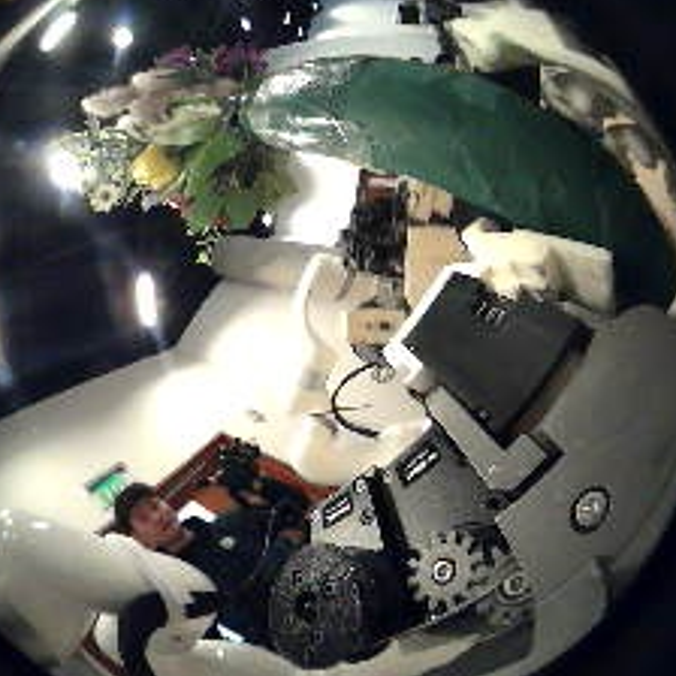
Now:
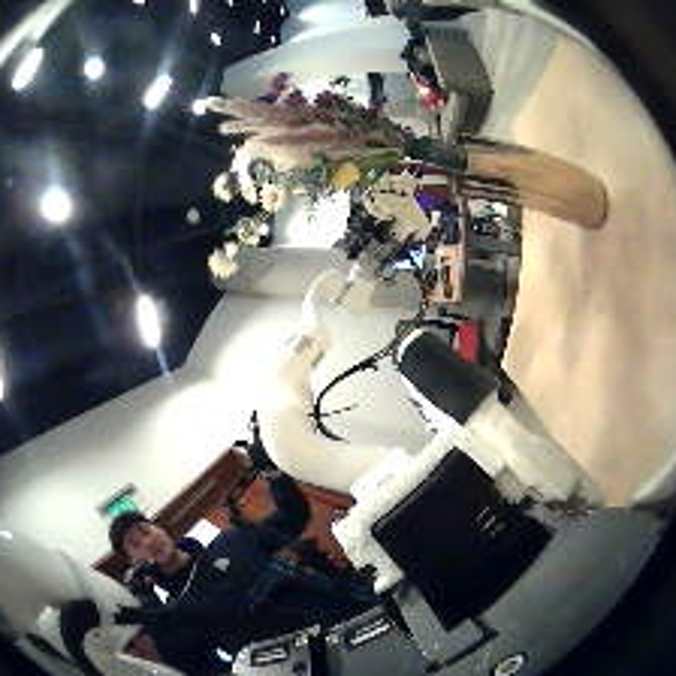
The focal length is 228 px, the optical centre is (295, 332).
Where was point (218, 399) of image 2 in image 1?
[213, 382]
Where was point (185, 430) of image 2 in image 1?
[178, 410]
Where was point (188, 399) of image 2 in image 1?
[182, 381]
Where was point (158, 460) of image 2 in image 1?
[150, 439]
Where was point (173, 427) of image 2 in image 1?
[166, 406]
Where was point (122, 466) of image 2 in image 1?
[113, 444]
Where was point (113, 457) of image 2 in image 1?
[103, 434]
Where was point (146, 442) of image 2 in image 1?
[138, 420]
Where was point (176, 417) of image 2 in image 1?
[169, 398]
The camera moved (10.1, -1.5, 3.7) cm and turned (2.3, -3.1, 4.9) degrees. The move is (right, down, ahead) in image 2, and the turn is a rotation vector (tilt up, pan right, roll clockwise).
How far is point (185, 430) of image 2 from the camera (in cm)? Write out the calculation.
Same point in image 1: (178, 410)
Lens distortion: too large to triangulate
Depth by eye ≈ 175.9 cm
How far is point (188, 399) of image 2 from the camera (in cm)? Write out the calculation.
Same point in image 1: (182, 381)
Lens distortion: too large to triangulate
Depth by eye ≈ 216.0 cm
